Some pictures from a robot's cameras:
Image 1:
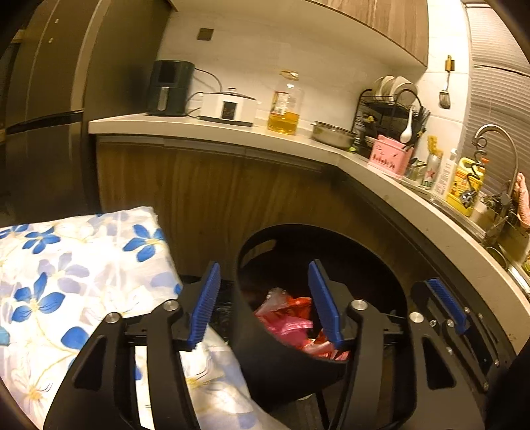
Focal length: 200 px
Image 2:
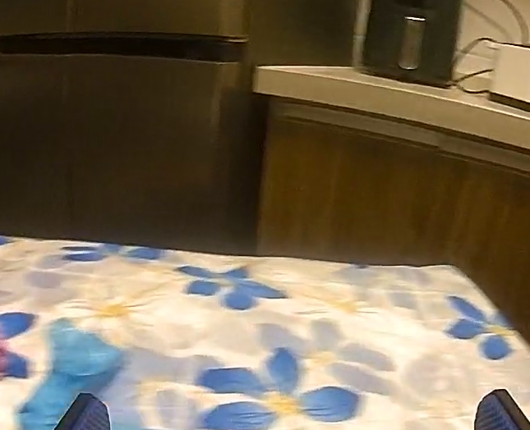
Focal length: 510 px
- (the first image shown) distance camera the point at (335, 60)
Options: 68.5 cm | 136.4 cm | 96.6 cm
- 96.6 cm
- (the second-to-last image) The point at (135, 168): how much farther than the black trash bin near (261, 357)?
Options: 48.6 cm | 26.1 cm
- 48.6 cm
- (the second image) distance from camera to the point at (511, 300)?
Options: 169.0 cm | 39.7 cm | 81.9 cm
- 81.9 cm
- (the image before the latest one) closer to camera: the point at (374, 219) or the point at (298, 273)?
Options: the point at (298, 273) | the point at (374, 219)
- the point at (298, 273)
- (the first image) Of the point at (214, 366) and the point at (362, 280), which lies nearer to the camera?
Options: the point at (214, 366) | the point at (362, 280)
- the point at (214, 366)
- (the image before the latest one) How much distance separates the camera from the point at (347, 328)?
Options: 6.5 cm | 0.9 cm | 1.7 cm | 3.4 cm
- 6.5 cm
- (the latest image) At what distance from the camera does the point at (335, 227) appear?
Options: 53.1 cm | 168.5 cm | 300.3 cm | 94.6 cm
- 94.6 cm
